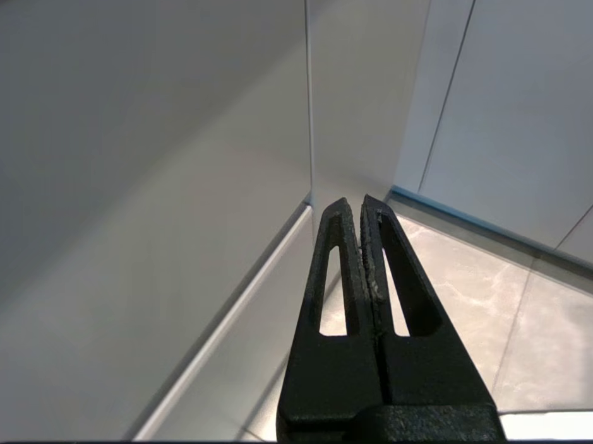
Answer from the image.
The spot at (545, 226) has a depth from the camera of 82 centimetres.
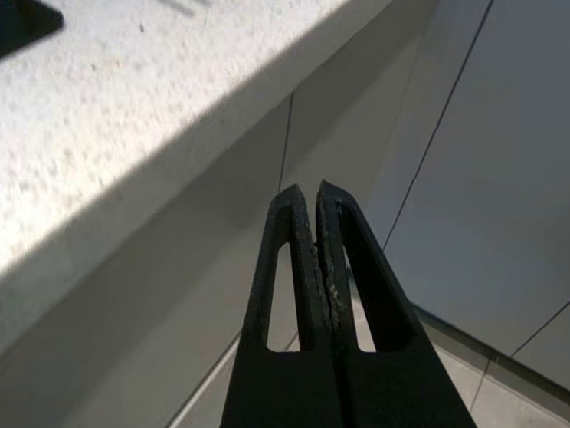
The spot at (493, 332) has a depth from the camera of 99 centimetres.
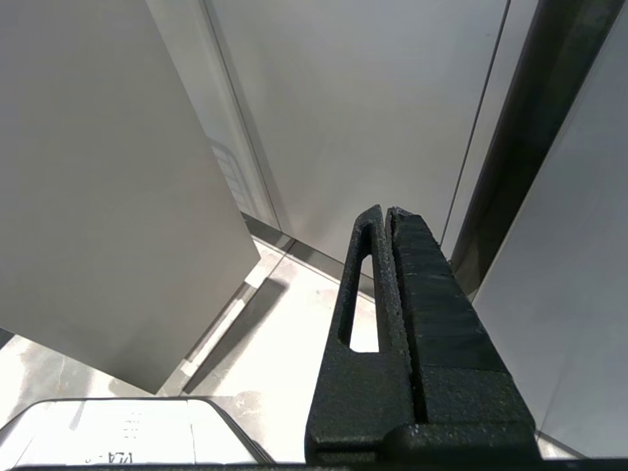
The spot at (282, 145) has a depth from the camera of 60 centimetres.
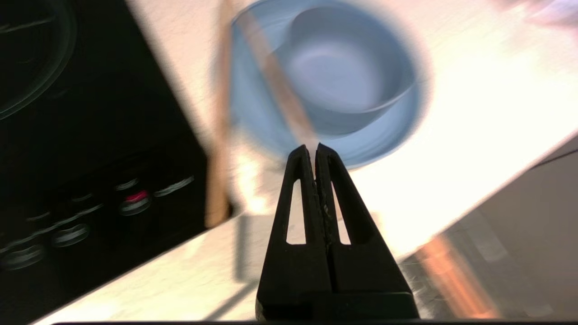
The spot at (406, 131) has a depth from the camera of 25 centimetres.
